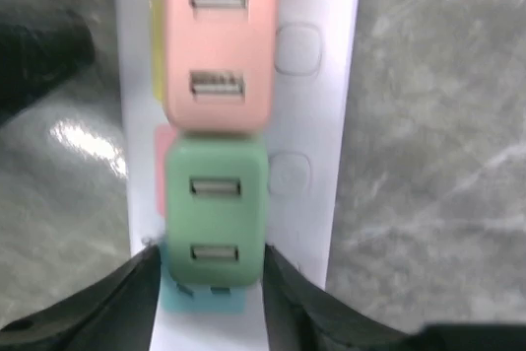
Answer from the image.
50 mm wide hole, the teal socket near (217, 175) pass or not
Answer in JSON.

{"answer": true}

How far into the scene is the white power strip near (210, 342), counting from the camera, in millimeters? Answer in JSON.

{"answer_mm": 164}

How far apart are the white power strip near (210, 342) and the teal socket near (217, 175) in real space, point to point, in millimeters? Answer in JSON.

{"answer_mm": 95}

